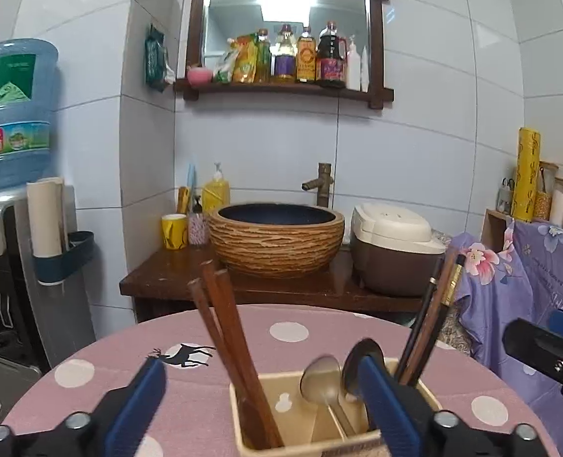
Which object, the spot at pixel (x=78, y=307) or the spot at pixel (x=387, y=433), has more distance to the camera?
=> The spot at pixel (x=78, y=307).
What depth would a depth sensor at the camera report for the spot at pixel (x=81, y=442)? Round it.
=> Around 5 cm.
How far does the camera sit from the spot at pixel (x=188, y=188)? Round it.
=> Roughly 104 cm.
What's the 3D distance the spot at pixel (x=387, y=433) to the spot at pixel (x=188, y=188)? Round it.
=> approx 105 cm
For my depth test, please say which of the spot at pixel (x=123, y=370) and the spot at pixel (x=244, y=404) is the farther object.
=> It's the spot at pixel (x=123, y=370).
